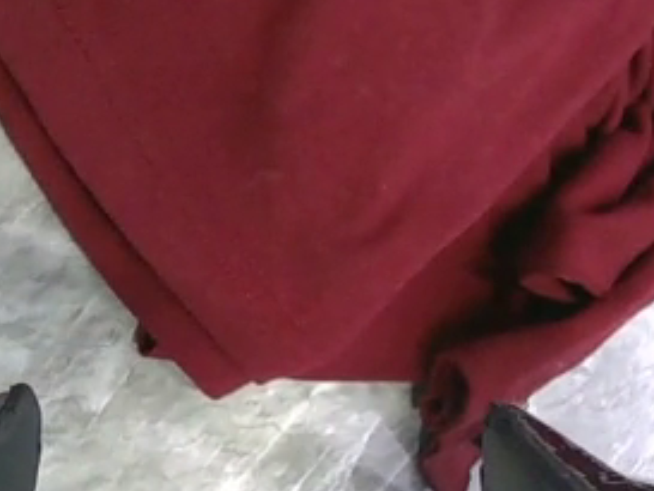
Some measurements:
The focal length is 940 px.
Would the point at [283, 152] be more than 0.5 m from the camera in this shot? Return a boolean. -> False
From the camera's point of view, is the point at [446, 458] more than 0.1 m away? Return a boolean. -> True
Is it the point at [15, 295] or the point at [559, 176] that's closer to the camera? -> The point at [15, 295] is the nearer one.
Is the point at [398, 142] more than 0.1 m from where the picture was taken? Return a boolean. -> True
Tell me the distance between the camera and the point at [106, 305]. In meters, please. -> 0.214 m, roughly.
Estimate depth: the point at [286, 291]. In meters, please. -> Roughly 0.237 m from the viewpoint.
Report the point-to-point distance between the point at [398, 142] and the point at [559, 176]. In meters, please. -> About 0.108 m.
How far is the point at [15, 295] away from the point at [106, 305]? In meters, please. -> I'd say 0.025 m.
